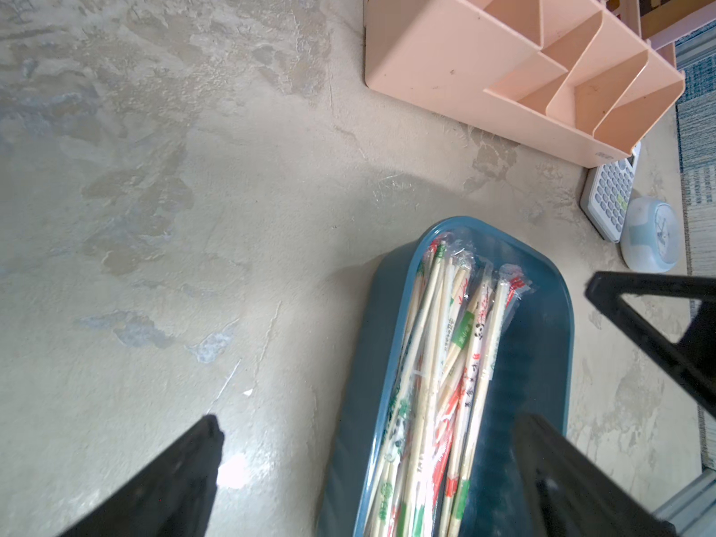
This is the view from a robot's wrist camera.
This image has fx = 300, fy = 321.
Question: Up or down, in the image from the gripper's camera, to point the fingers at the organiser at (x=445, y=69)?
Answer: Up

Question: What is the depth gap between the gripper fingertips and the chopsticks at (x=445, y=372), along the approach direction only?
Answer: Approximately 109 mm

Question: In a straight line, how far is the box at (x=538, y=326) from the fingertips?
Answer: Approximately 202 mm

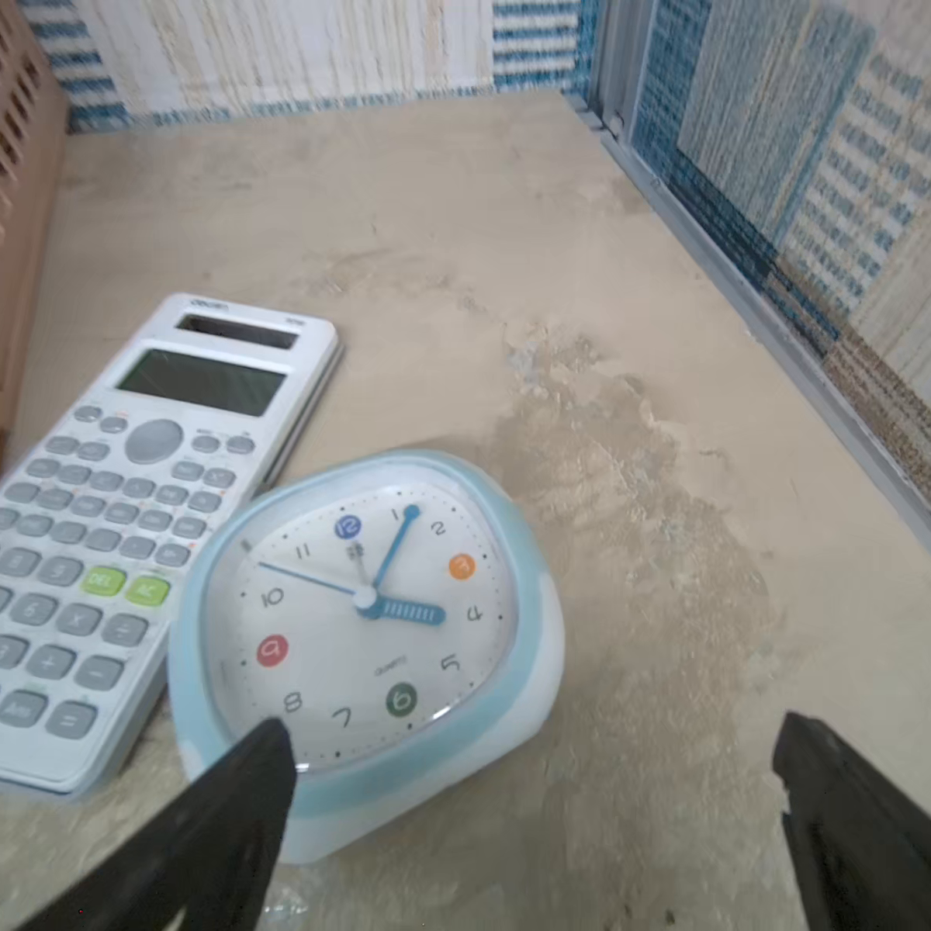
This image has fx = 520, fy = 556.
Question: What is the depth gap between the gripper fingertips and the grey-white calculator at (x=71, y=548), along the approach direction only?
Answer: Approximately 73 mm

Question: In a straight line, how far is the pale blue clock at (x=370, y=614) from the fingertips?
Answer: Approximately 70 mm

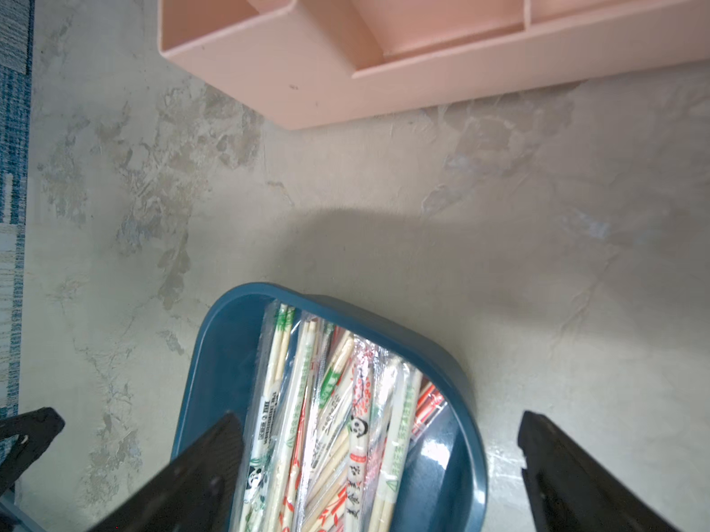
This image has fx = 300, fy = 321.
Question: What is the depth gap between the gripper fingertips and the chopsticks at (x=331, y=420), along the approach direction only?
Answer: Approximately 72 mm

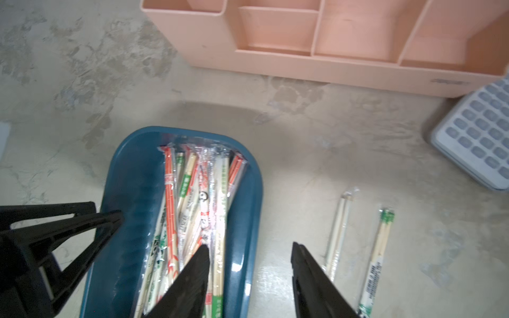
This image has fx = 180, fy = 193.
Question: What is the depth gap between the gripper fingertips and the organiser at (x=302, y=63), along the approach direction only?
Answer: Approximately 154 mm

